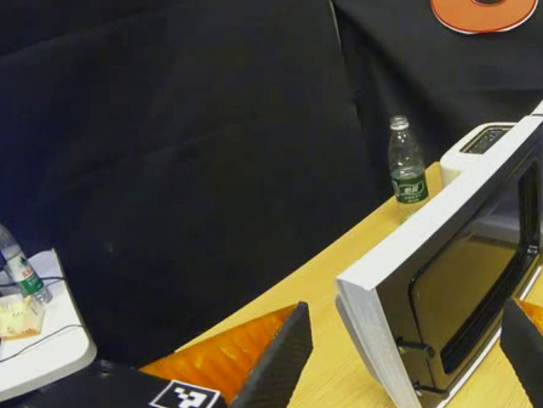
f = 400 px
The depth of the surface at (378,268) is 230 millimeters.
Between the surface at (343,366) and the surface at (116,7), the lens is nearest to the surface at (343,366).
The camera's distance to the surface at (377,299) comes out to 221 millimeters.
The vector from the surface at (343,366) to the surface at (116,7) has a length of 864 millimeters.
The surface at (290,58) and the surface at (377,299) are 811 millimeters apart.
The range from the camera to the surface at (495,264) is 349 millimeters.
